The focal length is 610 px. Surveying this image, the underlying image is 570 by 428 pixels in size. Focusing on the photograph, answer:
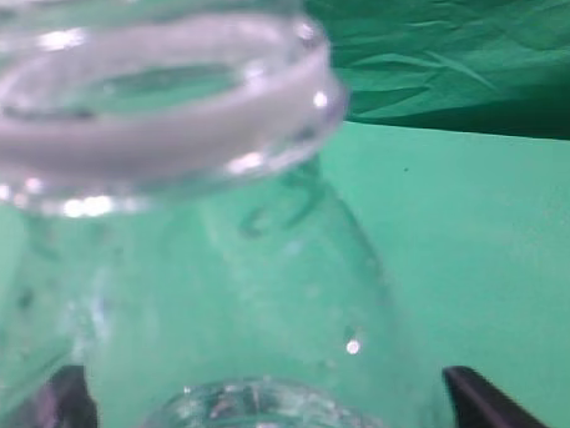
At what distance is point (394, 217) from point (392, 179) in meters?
0.05

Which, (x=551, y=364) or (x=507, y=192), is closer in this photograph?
(x=551, y=364)

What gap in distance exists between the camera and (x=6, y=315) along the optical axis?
0.30 metres

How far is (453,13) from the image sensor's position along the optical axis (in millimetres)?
430

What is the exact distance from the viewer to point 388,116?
478 mm

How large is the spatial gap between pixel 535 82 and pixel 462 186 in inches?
4.29

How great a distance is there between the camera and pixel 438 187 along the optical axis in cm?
37.1

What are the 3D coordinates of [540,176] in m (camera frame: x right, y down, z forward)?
(0.149, -0.022, 0.364)

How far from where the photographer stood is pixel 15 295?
31.1 cm

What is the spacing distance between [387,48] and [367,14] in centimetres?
2.8

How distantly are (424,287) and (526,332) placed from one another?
0.164 ft

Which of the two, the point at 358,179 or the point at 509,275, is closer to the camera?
the point at 509,275

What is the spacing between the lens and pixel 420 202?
1.174 ft

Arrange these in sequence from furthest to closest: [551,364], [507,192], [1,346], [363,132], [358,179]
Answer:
1. [363,132]
2. [358,179]
3. [507,192]
4. [1,346]
5. [551,364]

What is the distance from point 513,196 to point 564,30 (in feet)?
0.43

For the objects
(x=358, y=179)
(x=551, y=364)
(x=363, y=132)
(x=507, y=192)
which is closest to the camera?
(x=551, y=364)

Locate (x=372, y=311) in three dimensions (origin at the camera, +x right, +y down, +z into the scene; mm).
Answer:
(40, 44, 279)

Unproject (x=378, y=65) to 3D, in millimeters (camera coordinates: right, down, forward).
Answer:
(70, -112, 468)

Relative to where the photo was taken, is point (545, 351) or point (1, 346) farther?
point (1, 346)

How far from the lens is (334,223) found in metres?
0.35

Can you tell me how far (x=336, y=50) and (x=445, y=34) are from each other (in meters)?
0.08

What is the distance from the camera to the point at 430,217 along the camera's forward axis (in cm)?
34.3

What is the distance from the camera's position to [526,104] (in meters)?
0.43
